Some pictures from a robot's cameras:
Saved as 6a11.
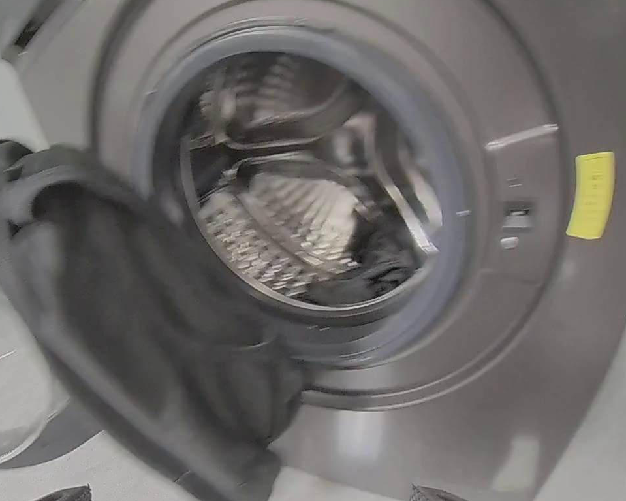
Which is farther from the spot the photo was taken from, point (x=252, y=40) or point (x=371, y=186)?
point (x=371, y=186)
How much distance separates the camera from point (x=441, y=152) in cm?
22.2
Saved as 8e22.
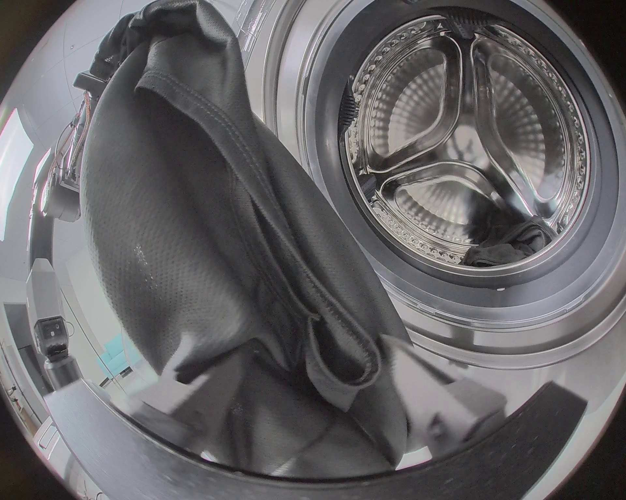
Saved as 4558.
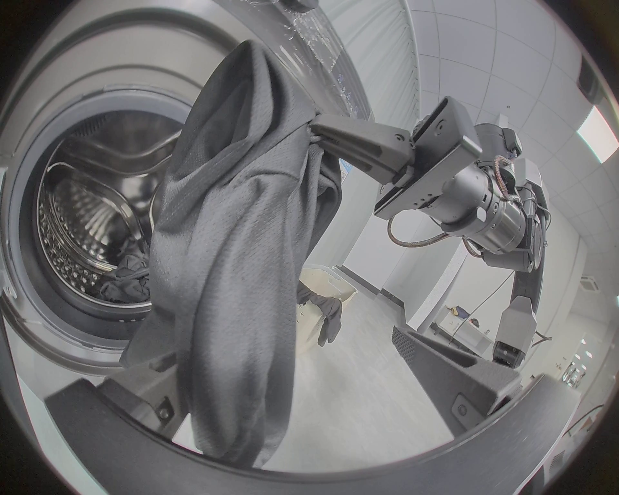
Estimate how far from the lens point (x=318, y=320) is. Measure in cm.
54.4
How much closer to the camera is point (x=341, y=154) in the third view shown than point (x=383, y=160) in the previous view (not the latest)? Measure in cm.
28.8
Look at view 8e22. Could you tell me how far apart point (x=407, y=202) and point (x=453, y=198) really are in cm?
12.3
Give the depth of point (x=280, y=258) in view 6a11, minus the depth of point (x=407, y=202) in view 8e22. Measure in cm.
25.1
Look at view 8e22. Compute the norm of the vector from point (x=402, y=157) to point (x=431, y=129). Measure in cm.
9.8
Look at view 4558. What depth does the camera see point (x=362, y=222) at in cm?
233.9
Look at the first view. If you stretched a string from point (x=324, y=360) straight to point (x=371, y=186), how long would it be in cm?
30.3
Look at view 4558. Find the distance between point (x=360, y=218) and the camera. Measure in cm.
217.0
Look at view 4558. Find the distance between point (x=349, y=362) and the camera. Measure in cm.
78.7
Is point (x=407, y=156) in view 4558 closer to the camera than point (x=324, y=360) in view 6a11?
yes
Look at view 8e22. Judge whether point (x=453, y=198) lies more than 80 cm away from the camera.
no
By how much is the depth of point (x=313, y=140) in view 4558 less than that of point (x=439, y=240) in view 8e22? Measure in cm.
29.4
